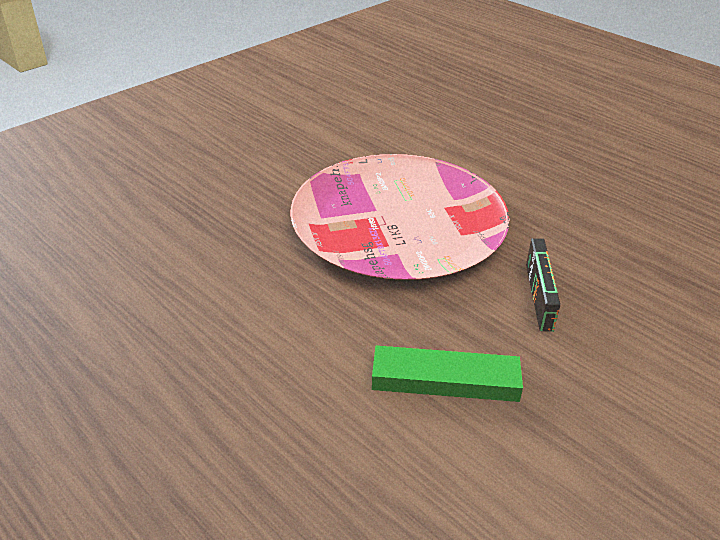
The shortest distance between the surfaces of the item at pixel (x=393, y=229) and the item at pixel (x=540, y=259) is 0.02 m.
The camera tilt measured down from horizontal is 39 degrees.
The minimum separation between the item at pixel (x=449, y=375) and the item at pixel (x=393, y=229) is 0.06 m.
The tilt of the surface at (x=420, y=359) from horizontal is 0 degrees.
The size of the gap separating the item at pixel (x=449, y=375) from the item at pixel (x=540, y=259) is 0.03 m.
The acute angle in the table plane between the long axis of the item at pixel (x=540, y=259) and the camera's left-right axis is 87 degrees.
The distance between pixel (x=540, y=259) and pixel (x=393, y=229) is 0.10 m.
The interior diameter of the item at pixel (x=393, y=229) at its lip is 0.14 m.
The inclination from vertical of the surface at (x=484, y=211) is 73 degrees.
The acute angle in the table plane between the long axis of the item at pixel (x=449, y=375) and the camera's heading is 85 degrees.
